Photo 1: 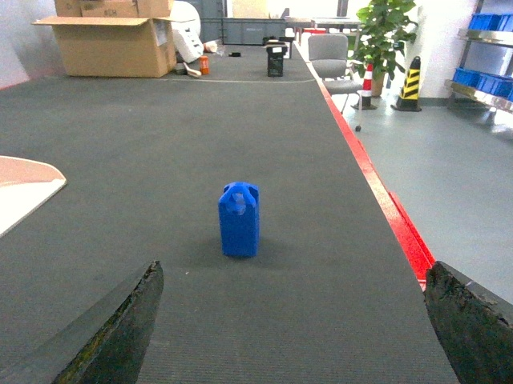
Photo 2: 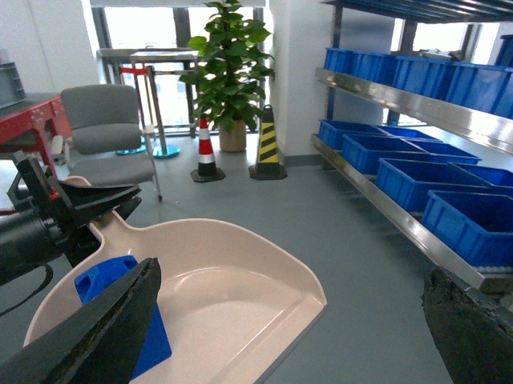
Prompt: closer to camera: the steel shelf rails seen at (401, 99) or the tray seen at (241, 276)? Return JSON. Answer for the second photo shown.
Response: {"result": "tray"}

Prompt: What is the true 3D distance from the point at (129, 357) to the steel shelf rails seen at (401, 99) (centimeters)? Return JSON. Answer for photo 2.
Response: {"result_cm": 166.2}

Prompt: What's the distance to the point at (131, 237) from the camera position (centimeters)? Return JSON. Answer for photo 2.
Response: {"result_cm": 30.9}

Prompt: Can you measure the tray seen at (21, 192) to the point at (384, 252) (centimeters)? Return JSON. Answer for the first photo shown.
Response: {"result_cm": 60.7}

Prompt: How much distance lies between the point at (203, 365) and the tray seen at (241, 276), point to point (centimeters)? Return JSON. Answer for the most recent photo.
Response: {"result_cm": 9.2}

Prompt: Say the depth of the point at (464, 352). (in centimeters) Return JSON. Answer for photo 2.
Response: {"result_cm": 8.5}

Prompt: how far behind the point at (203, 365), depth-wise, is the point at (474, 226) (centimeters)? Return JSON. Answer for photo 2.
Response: {"result_cm": 95.3}

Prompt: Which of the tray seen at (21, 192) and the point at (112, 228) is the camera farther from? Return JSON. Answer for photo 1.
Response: {"result": "tray seen at (21, 192)"}

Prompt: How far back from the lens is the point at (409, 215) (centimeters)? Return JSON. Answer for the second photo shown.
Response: {"result_cm": 153.7}

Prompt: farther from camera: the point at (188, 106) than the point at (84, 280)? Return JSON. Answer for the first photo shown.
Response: {"result": true}

